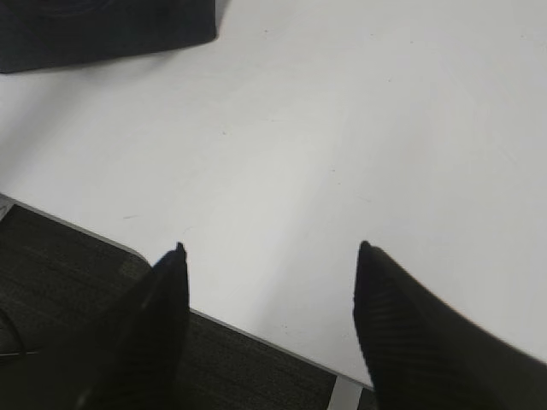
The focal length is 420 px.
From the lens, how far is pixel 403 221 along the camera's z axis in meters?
0.391

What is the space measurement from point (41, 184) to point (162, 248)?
0.133 m

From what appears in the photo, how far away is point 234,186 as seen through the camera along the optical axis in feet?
1.309

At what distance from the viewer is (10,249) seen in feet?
4.341

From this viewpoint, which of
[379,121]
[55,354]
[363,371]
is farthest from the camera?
[379,121]

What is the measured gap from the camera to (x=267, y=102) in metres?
0.451

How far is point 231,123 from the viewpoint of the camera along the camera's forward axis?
0.435m

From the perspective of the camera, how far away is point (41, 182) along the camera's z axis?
0.390 m

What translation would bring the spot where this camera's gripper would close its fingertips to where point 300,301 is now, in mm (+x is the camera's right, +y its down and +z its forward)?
(22, 68, 228)

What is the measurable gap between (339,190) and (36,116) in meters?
0.313

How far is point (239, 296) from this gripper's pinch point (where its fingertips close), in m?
0.238

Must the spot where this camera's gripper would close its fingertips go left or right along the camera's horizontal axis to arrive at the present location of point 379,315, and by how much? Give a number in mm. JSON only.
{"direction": "right", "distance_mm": 26}

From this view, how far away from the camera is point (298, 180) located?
40.7 centimetres

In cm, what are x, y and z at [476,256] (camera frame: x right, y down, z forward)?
(18.0, 6.0, 37.8)

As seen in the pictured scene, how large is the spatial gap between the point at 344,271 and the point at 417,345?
11.50 inches

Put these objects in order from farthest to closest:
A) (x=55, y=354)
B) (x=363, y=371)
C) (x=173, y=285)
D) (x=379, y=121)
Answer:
1. (x=379, y=121)
2. (x=363, y=371)
3. (x=173, y=285)
4. (x=55, y=354)

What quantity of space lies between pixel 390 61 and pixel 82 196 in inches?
14.26

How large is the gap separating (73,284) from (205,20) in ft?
3.535

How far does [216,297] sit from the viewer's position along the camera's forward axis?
0.347 meters

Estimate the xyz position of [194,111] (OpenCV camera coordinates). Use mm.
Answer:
(-85, -82, 440)

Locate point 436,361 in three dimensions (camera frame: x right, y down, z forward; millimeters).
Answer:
(26, 28, 69)

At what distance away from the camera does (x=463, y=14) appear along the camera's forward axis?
0.538 metres

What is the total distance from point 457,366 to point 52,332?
1.378 meters

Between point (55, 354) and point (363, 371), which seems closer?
point (55, 354)

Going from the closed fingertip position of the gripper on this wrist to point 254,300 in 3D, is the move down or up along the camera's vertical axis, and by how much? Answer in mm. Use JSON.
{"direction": "down", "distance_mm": 67}

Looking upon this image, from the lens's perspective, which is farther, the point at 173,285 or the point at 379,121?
the point at 379,121

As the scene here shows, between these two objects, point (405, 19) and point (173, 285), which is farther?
point (405, 19)
